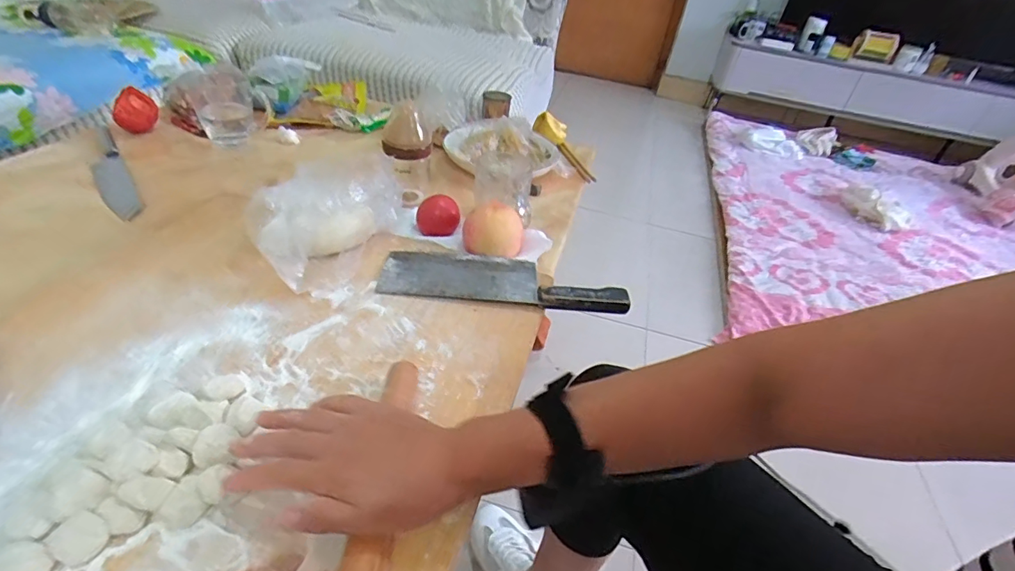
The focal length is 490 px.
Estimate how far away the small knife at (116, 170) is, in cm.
69.5
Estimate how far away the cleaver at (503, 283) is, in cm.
56.5
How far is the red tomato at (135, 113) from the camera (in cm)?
81.3
